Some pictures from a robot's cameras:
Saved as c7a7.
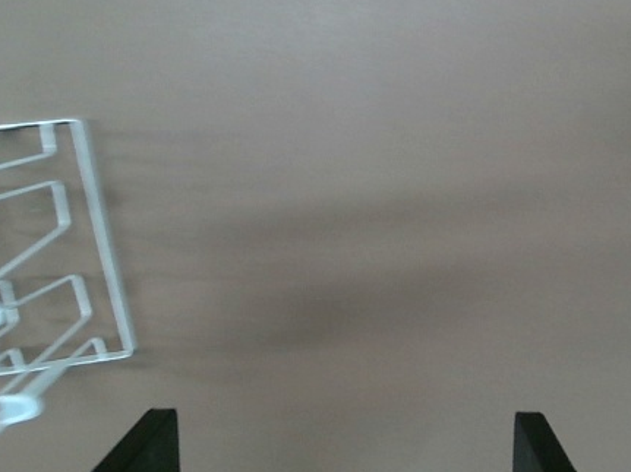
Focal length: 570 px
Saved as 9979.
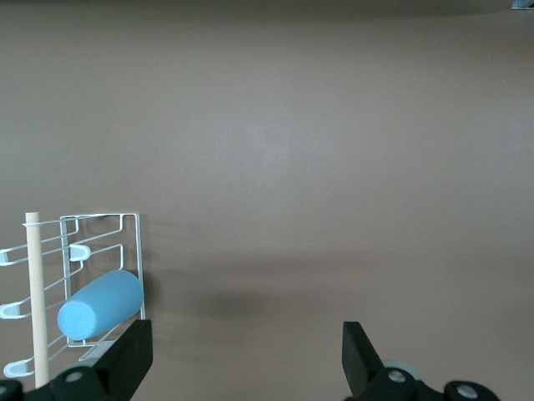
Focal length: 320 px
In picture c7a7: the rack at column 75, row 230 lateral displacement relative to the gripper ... 0.275 meters left
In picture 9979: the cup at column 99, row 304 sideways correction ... 0.216 meters left
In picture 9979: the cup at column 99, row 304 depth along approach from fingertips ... 0.254 meters
